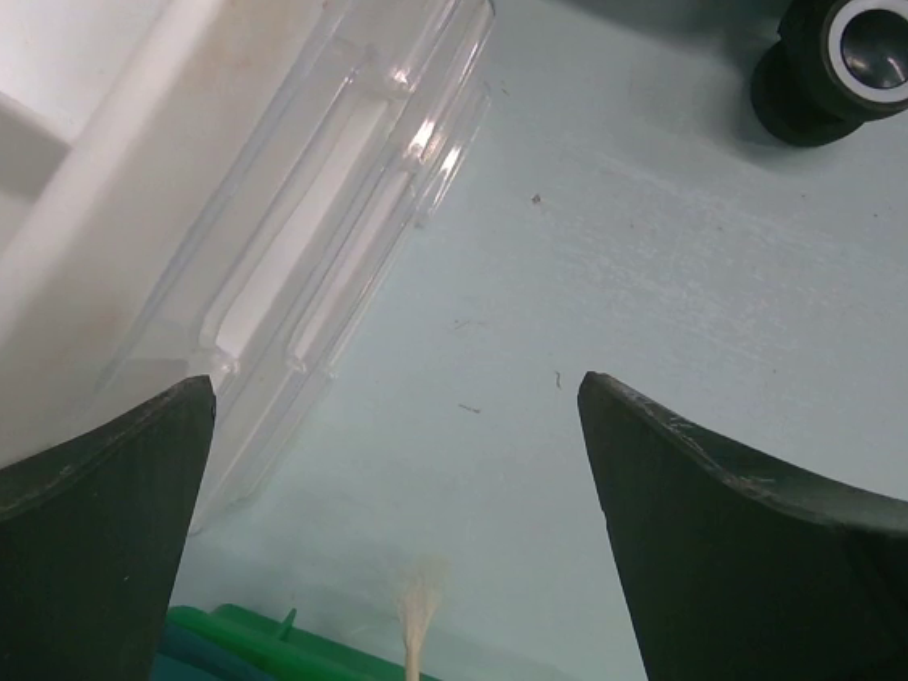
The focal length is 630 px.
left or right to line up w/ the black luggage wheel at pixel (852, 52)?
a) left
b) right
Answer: b
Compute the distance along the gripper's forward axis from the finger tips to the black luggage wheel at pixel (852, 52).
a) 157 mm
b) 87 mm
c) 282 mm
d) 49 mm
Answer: a
